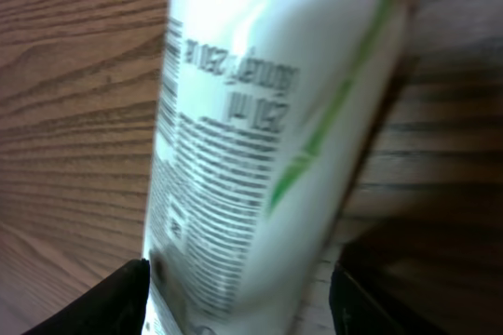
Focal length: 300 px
pre-approach gripper alignment for the tube (cm): right by 1, up by 6
lens-to-tube distance (cm): 6
